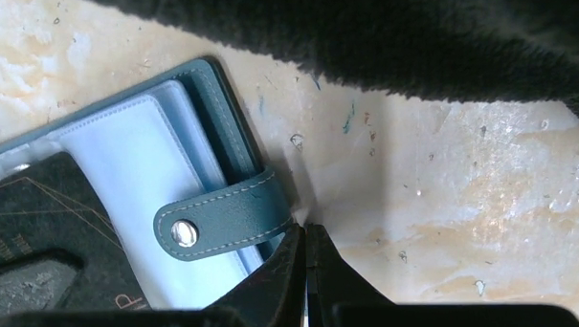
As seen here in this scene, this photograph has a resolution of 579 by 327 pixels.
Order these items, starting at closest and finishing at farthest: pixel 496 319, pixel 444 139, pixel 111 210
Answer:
pixel 496 319 → pixel 444 139 → pixel 111 210

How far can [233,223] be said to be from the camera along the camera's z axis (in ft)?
0.450

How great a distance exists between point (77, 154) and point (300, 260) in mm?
96

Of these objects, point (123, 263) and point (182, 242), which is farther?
point (123, 263)

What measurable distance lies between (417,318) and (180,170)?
12.1 centimetres

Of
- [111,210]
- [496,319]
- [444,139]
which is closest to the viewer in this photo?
[496,319]

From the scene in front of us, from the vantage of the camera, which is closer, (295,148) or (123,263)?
(295,148)

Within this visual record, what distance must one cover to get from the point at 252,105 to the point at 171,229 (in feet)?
0.166

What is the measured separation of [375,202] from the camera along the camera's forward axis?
0.143m

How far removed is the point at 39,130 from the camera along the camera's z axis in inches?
6.39

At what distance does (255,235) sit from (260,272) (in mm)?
40

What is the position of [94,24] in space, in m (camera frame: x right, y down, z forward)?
(-0.066, -0.047, 0.146)

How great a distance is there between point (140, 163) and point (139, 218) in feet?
0.072

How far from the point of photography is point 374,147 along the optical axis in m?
0.137

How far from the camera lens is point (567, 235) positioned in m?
0.131

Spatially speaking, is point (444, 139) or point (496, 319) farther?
point (444, 139)

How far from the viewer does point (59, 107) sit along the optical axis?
160 millimetres

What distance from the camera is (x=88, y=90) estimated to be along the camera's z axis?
0.155 metres

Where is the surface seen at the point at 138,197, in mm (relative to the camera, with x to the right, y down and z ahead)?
(-54, 12, 153)

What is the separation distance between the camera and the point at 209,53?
13.9 cm

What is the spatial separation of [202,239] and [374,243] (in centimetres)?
6.1

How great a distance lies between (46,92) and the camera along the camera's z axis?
15.9cm

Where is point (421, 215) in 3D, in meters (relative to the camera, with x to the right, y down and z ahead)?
(0.046, 0.018, 0.141)
